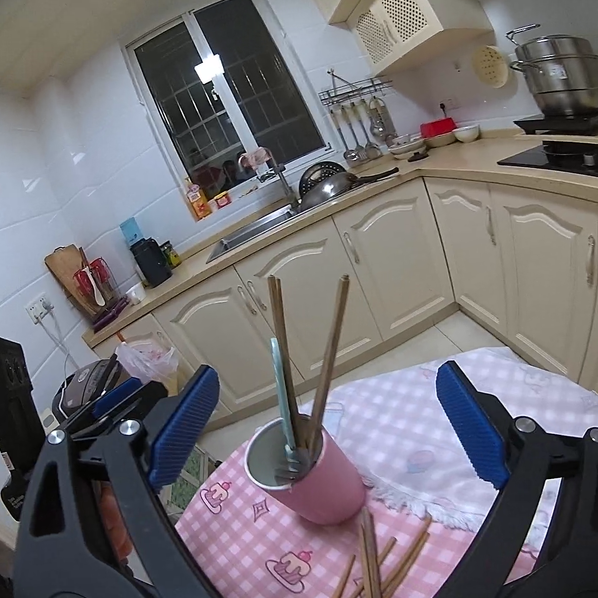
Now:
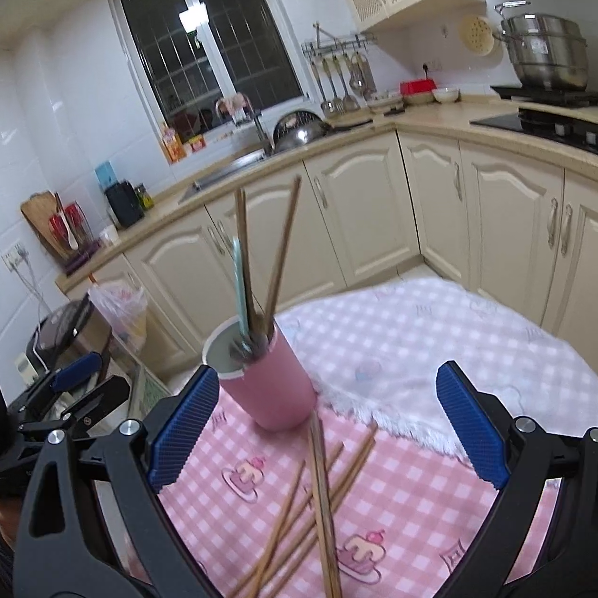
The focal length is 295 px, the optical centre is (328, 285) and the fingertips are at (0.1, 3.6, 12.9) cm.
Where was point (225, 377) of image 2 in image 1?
[271, 488]
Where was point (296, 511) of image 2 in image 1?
out of view
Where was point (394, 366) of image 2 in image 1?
[448, 454]
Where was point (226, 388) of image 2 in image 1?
[272, 495]
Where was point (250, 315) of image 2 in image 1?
[295, 421]
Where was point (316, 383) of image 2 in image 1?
[366, 478]
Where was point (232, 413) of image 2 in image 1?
[275, 504]
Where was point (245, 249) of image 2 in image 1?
[285, 348]
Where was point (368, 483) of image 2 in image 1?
[421, 575]
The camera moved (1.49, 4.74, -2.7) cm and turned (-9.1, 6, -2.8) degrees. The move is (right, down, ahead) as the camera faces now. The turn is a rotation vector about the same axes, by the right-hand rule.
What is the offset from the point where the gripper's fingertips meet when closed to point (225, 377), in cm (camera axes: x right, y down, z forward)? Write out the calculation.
In image 1: (271, 488)
Lens distortion: too large to triangulate
Depth ≈ 23.0 cm
Right of the camera ≈ -8.8 cm
Down from the camera ≈ 7.8 cm
From the fingertips = (right, down, depth) - fingertips = (-8.8, 7.8, 23.0) - (0.1, 3.6, 12.9) = (-8.9, 4.2, 10.1) cm
Between the fingers? no
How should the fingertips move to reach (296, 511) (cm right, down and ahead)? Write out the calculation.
In image 1: out of view, so can't triangulate
Depth ≈ 21.0 cm
Right of the camera ≈ -3.0 cm
Down from the camera ≈ 20.8 cm
From the fingertips = (right, down, depth) - fingertips = (-3.0, 20.8, 21.0) - (0.1, 3.6, 12.9) = (-3.1, 17.2, 8.1) cm
Between the fingers? no
